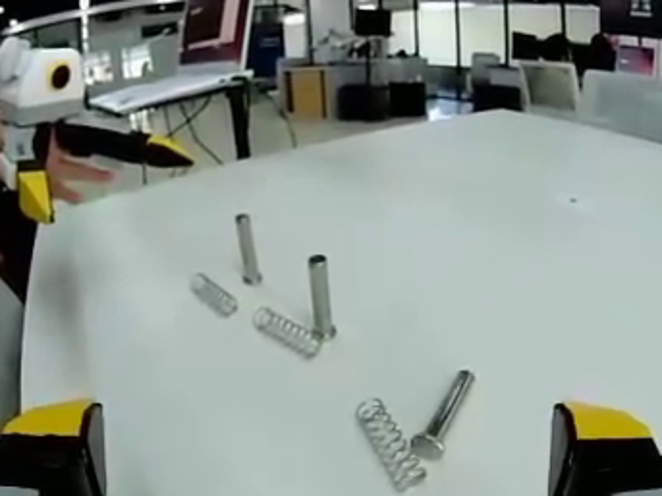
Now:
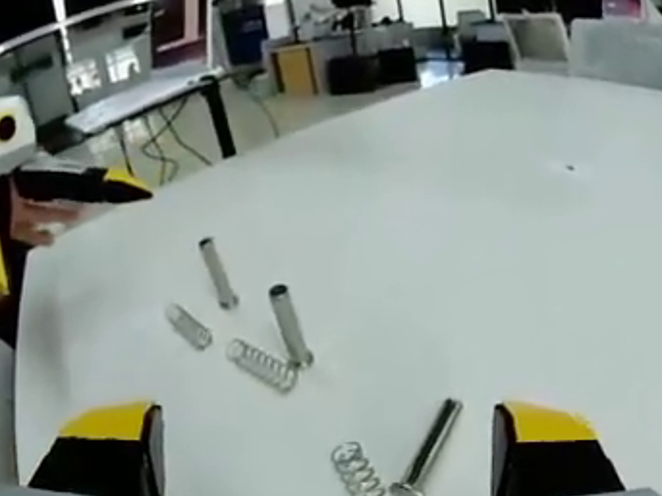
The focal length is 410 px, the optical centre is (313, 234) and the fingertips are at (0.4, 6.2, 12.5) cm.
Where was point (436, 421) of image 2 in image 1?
[452, 388]
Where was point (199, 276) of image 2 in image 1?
[228, 251]
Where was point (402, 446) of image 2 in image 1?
[422, 407]
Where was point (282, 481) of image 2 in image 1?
[307, 433]
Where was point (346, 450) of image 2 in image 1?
[370, 406]
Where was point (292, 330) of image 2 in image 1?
[322, 301]
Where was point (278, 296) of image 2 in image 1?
[317, 264]
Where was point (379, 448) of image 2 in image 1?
[399, 408]
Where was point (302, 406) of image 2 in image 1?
[325, 371]
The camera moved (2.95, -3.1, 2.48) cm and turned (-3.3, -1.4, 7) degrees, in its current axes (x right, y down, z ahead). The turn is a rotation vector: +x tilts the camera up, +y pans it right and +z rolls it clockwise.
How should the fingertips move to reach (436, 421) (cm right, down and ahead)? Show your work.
Same point in image 1: (452, 388)
Lens distortion: too large to triangulate
Depth by eye ≈ 18.4 cm
Right of the camera ≈ 6.1 cm
Down from the camera ≈ 9.4 cm
Offset = (right, down, depth) - fingertips = (6.1, 9.4, 18.4) - (0.4, 6.2, 12.5) = (5.7, 3.2, 5.9) cm
Between the fingers? no
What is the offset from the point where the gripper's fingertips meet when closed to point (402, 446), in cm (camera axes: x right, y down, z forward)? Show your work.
Same point in image 1: (422, 407)
Lens distortion: too large to triangulate
Depth by eye ≈ 18.1 cm
Right of the camera ≈ 4.4 cm
Down from the camera ≈ 10.6 cm
Offset = (right, down, depth) - fingertips = (4.4, 10.6, 18.1) - (0.4, 6.2, 12.5) = (4.0, 4.4, 5.6) cm
Between the fingers? no
